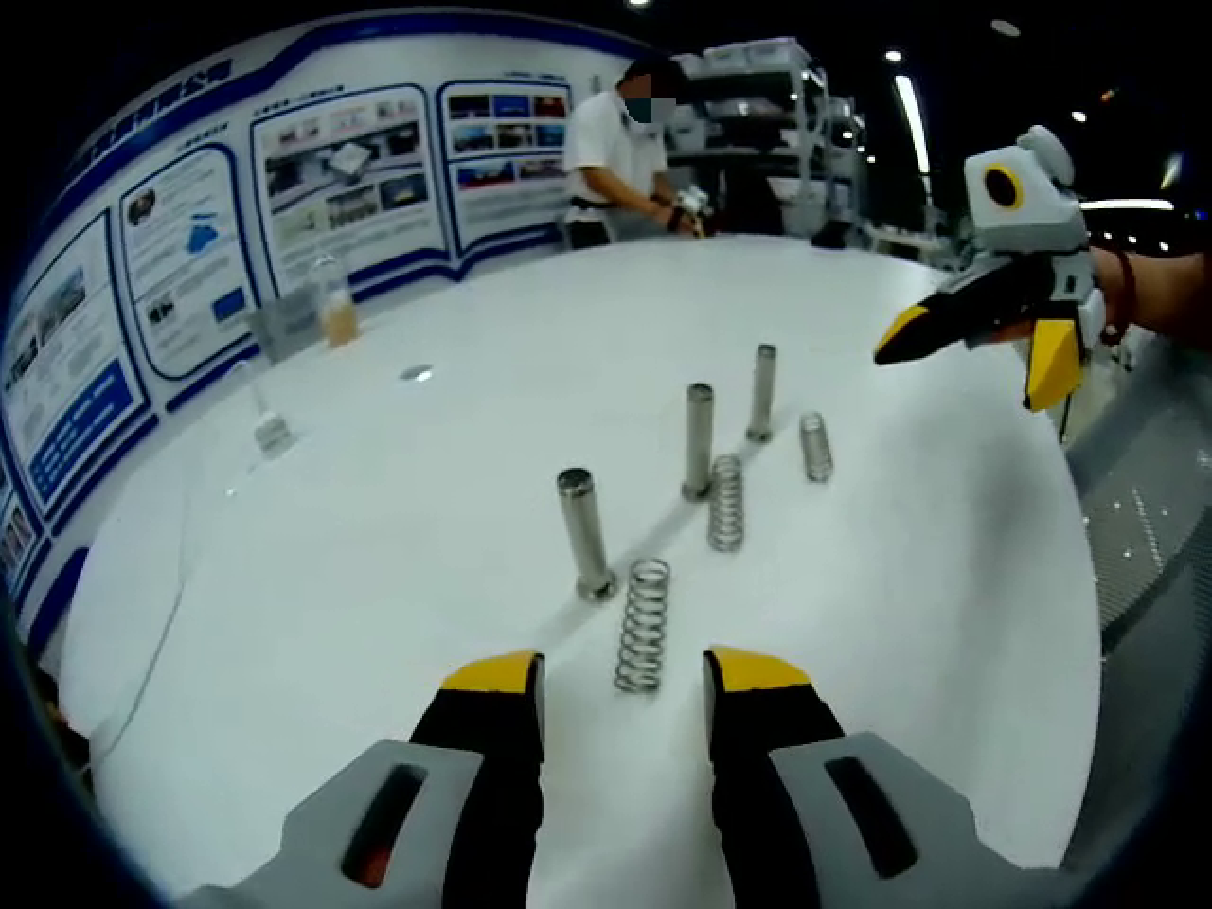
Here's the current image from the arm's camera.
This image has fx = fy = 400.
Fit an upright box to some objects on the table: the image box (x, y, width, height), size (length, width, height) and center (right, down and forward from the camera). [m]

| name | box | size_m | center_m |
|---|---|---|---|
| metal pin | [557, 468, 60, 134] | [0.012, 0.012, 0.057] | [-0.006, 0.033, 0.141] |

